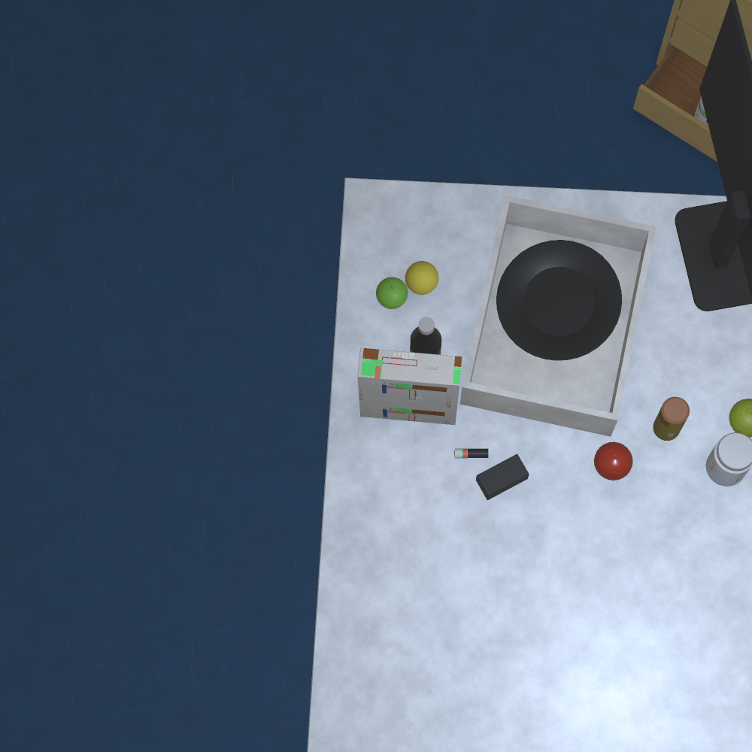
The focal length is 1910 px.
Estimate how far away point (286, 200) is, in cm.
471.1
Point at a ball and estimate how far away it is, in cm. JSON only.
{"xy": [422, 277], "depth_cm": 374.1}
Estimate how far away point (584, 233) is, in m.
3.792
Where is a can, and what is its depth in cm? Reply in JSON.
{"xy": [671, 418], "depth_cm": 358.2}
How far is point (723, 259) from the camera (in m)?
3.748
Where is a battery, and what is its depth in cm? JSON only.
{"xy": [471, 453], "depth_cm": 368.7}
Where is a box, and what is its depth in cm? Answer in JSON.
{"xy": [408, 386], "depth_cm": 349.3}
